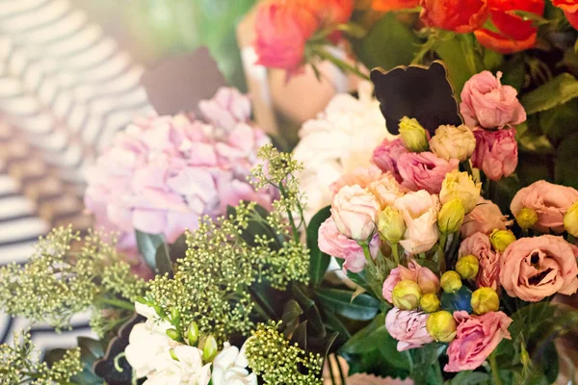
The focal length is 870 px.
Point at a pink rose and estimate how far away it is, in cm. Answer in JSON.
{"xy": [539, 268], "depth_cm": 61.8}
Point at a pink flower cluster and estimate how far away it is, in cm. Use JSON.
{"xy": [175, 169], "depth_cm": 82.3}
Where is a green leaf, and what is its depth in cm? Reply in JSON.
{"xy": [313, 246], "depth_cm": 76.2}
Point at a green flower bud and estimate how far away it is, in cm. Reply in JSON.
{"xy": [413, 135], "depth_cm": 65.4}
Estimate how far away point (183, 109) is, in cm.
90.9
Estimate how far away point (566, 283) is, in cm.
61.6
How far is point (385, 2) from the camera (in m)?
0.904
